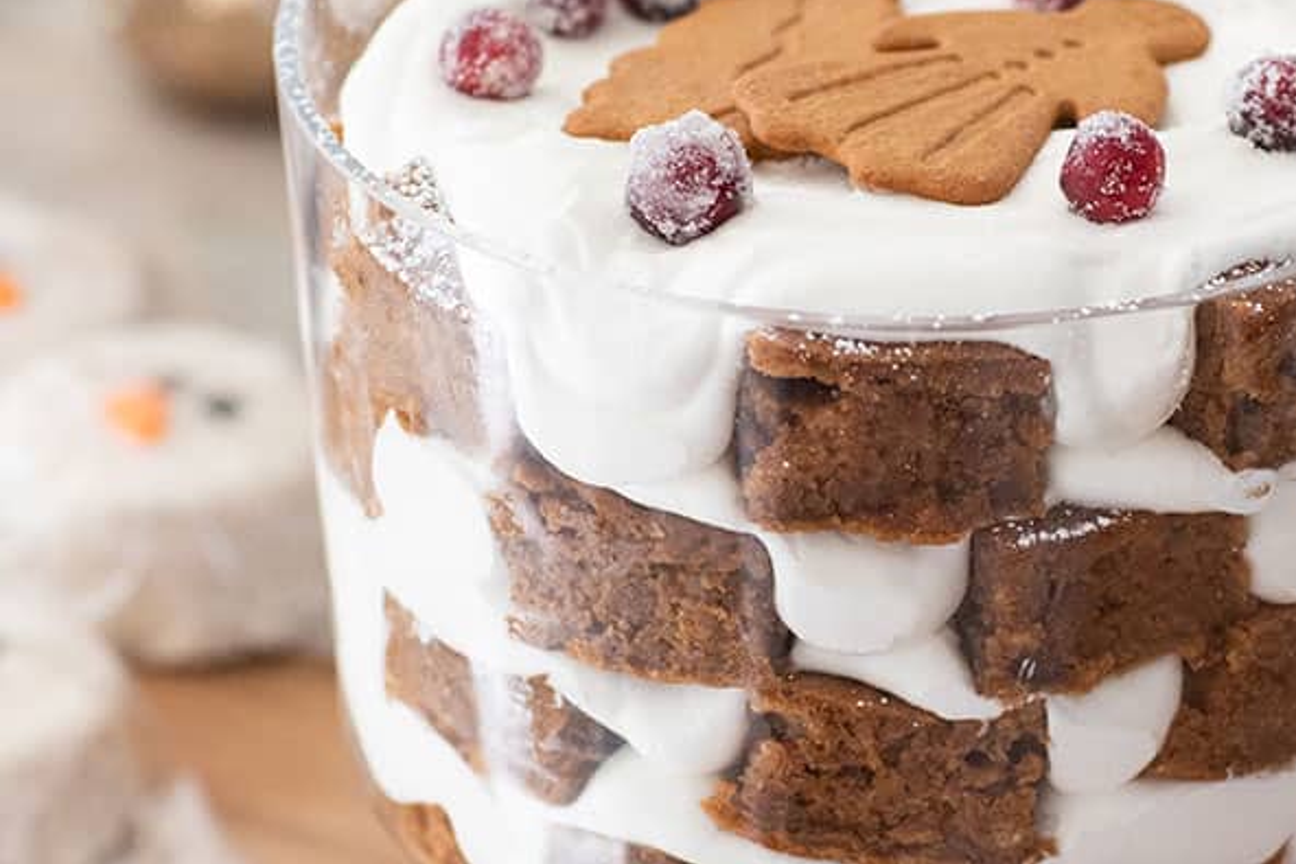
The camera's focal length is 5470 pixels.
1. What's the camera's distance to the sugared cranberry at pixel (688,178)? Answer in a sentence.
The distance between the lens and the sugared cranberry at pixel (688,178) is 779 millimeters.
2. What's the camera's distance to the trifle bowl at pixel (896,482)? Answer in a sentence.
The distance between the lens and the trifle bowl at pixel (896,482) is 761 millimeters.
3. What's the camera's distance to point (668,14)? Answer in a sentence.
The distance between the lens and point (668,14) is 857 millimeters.
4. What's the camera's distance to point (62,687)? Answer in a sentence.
The distance between the lens and point (62,687) is 965 millimeters.
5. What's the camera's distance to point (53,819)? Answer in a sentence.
The distance between the lens and point (53,819) is 955 millimeters.
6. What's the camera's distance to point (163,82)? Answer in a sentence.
The distance between the lens and point (163,82) is 1243 millimeters.
